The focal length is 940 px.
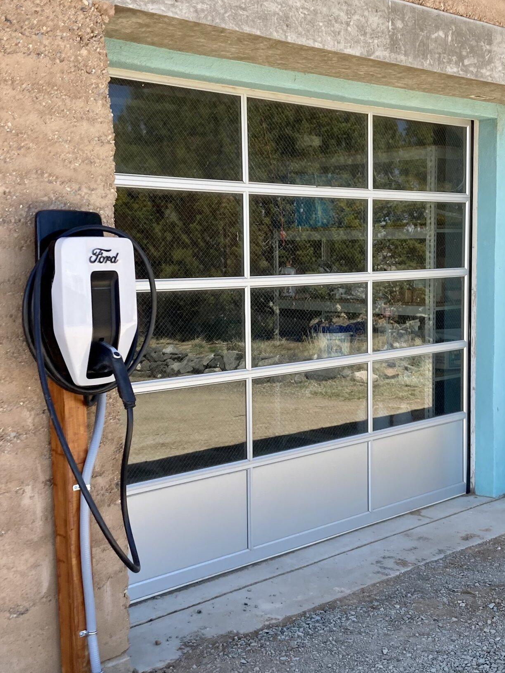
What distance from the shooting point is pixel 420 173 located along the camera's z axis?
6249mm

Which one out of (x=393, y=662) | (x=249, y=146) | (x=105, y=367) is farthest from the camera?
(x=249, y=146)

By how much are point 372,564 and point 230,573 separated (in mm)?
805

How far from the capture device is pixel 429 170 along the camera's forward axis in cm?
631

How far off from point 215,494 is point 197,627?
2.68ft

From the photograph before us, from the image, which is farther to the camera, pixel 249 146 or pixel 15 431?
pixel 249 146

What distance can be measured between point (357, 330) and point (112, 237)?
2.76 meters

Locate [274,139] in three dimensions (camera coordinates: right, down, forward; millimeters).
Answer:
(124, -1089, 5259)

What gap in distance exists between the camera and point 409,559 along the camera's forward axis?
5.34 meters

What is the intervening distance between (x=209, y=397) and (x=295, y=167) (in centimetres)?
143

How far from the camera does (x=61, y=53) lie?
3.49 metres

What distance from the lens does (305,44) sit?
438 centimetres

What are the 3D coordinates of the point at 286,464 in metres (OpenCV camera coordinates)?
(0.20, 0.74, 5.43)

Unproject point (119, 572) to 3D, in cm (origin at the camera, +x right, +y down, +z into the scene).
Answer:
(-53, 95, 379)

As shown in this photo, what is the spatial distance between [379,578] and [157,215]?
226 centimetres

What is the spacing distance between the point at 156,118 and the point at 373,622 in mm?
2654

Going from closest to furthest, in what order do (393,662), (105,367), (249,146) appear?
(105,367) < (393,662) < (249,146)

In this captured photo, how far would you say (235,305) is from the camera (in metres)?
5.09

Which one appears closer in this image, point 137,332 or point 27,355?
point 27,355

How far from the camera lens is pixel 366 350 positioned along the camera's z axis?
235 inches

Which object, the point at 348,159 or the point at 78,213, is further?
the point at 348,159

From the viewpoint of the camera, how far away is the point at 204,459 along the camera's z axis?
5.00 meters

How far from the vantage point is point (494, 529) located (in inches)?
232
